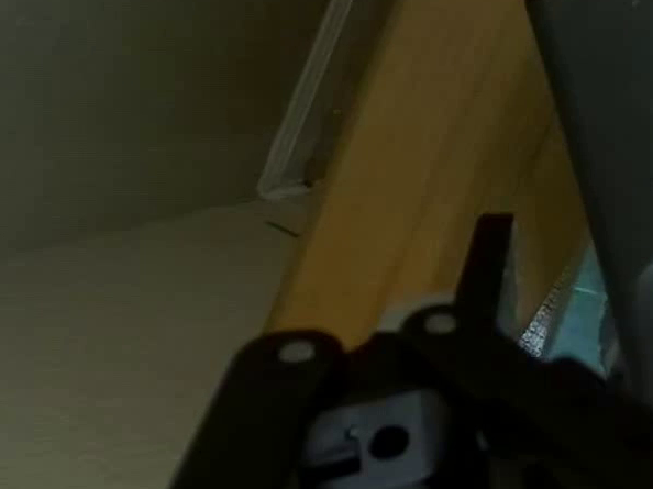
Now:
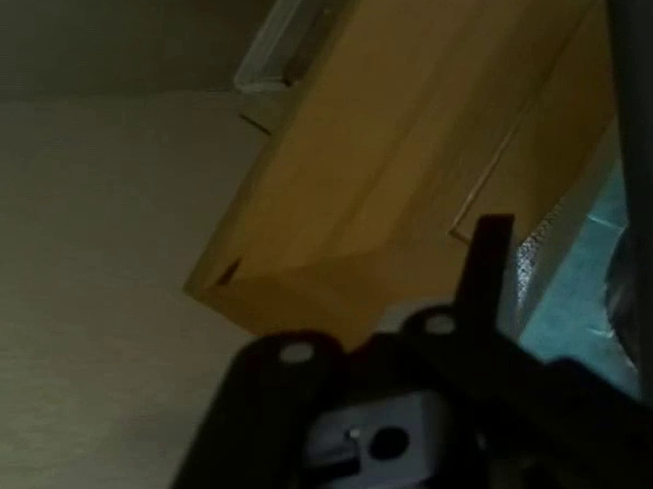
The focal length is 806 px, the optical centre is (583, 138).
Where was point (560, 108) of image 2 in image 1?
[552, 184]
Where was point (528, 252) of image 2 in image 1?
[543, 320]
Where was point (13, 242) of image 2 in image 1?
[75, 378]
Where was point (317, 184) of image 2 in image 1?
[344, 286]
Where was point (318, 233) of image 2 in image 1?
[351, 331]
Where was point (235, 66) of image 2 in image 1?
[258, 176]
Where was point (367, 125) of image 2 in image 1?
[382, 226]
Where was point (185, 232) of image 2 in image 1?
[230, 344]
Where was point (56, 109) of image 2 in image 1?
[98, 245]
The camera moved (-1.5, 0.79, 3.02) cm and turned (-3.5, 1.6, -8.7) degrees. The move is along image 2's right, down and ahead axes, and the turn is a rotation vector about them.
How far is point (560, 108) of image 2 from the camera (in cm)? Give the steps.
Match in image 1: (552, 184)
Lens distortion: small
Corrected for the turn = (552, 184) rotated by (3.5, -1.6, 8.7) degrees = (527, 128)
Disparity in x = 527 − 560 = -33 px
Pixels from centre = 527 − 583 = -56 px
Depth = (focal length × move right − pixels from centre × move ahead) ÷ disparity = (806 × (-1.5) − (-56) × 3.02) ÷ (-33) = (-1209 − (-169.12)) ÷ (-33) = -1039.88 ÷ (-33) = 31.5 cm
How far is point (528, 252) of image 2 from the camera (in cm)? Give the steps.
Match in image 1: (543, 320)
Lens distortion: small
Corrected for the turn = (543, 320) rotated by (3.5, -1.6, 8.7) degrees = (498, 260)
Disparity in x = 498 − 528 = -30 px
Pixels from centre = 498 − 583 = -85 px
Depth = (focal length × move right − pixels from centre × move ahead) ÷ disparity = (806 × (-1.5) − (-85) × 3.02) ÷ (-30) = (-1209 − (-256.7)) ÷ (-30) = -952.3 ÷ (-30) = 31.7 cm
